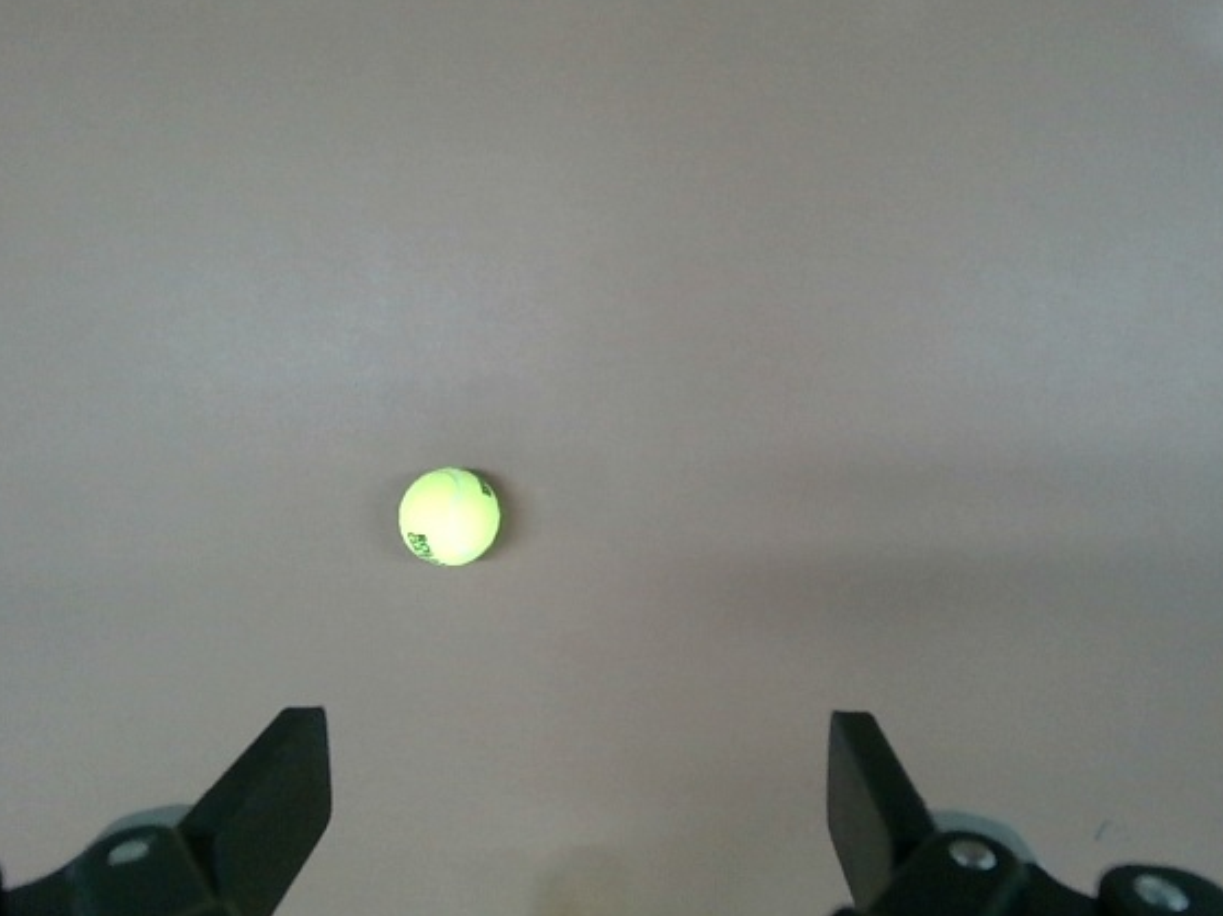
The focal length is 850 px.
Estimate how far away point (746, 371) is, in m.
0.62
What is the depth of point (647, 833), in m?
0.64
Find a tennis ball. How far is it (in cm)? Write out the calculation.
Position in the image: (452, 516)
Endpoints: (399, 516), (498, 516)
Apparent span = 498 - 399 = 99 px
Actual span ≈ 6.6 cm
Distance from the camera = focal length * actual span / apparent span = 850 * 6.6 / 99 = 56.7 cm
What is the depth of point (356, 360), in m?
0.62
